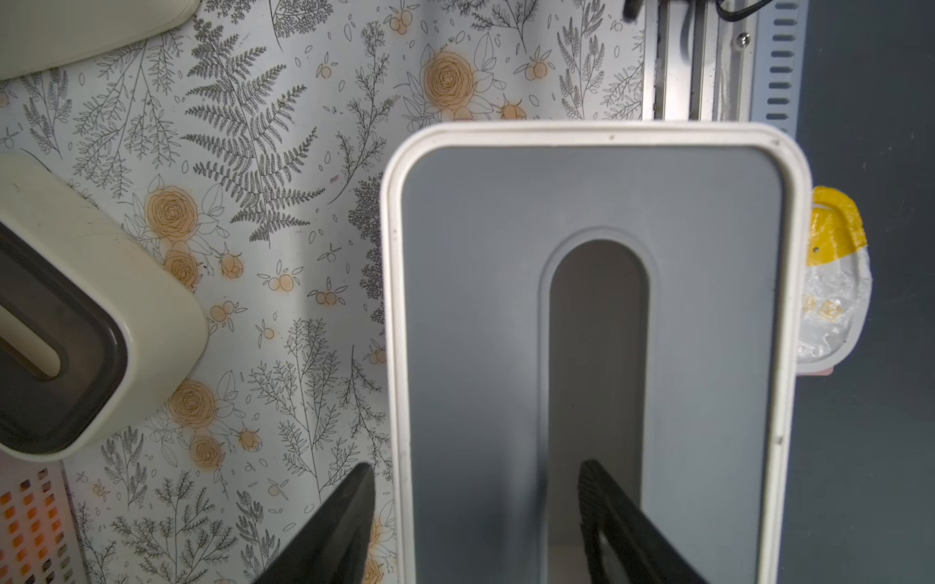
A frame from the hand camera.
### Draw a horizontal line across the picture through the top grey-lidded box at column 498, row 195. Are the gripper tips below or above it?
below

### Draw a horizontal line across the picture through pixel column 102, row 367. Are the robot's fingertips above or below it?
below

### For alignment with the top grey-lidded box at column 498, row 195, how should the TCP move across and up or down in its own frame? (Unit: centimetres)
right by 0.7 / up by 6.9

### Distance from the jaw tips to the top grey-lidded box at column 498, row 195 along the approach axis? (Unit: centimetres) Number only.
2.9

